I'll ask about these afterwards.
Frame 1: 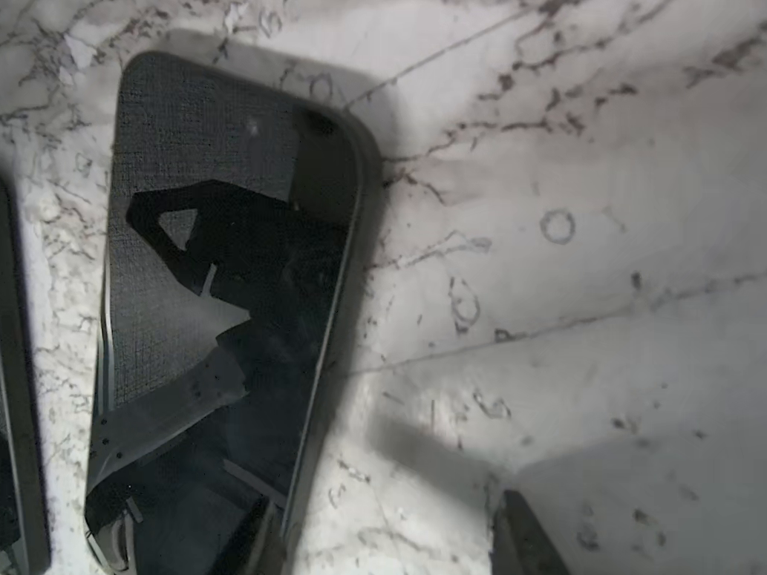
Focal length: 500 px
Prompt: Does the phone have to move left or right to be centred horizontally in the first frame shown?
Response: Right.

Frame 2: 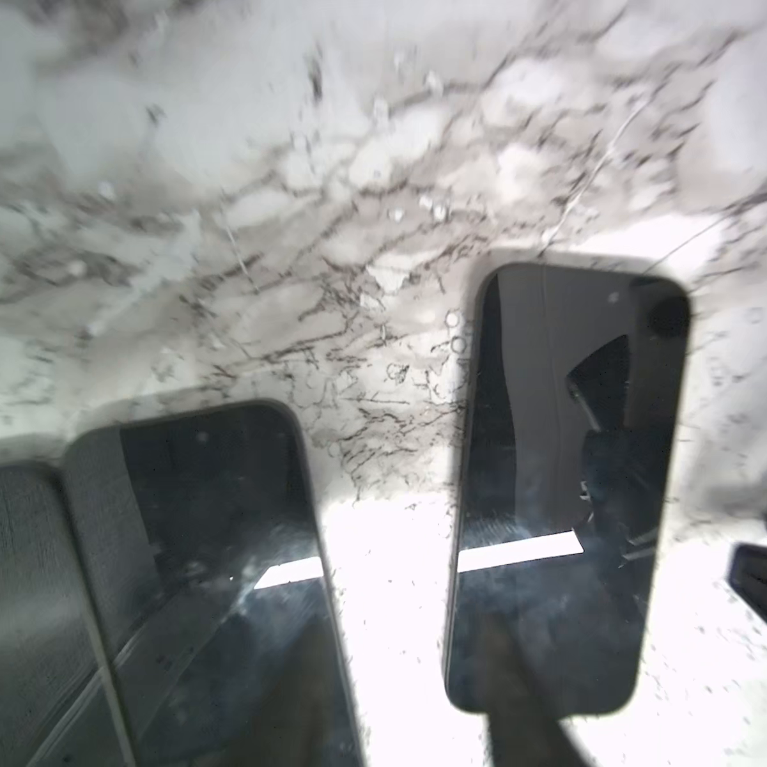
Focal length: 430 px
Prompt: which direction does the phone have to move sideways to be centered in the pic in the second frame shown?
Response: Left.

